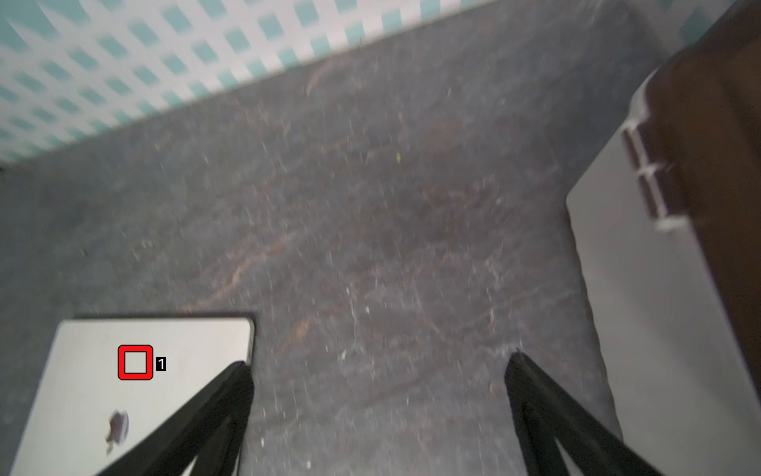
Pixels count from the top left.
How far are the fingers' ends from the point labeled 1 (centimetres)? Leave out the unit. 39.1
